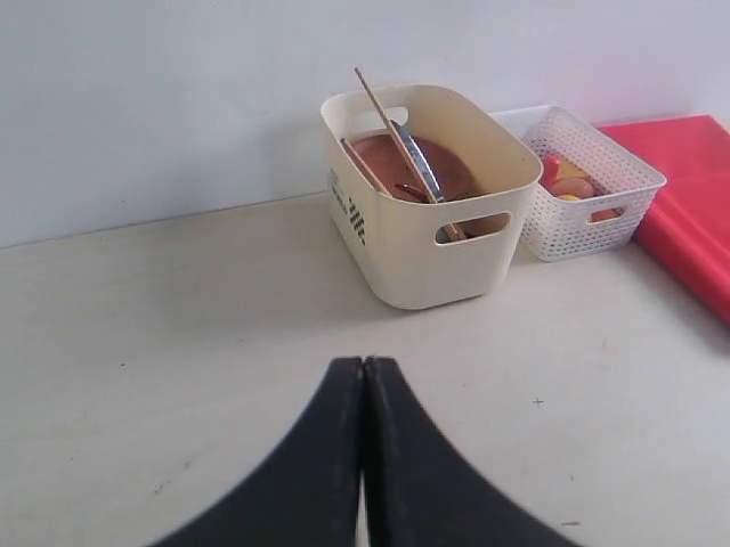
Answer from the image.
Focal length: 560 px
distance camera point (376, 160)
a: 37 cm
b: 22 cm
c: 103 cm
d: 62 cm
d

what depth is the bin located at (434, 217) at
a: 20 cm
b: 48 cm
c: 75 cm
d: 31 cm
b

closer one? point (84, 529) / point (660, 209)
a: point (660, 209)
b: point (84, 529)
b

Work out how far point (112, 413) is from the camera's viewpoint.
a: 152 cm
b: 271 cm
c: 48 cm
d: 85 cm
c

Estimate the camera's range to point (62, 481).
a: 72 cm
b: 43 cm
b

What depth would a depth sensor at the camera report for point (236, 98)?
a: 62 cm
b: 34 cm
a

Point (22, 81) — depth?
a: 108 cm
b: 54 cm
b

